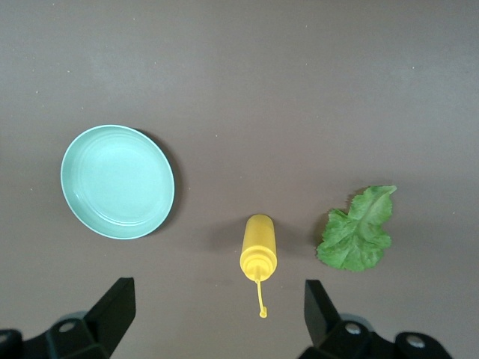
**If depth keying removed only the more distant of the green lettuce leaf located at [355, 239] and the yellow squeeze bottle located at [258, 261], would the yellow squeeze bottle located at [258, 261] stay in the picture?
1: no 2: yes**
2

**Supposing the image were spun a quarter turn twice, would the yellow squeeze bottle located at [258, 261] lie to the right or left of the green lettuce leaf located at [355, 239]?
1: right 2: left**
1

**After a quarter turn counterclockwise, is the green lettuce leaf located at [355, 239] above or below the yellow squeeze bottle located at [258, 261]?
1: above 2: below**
1

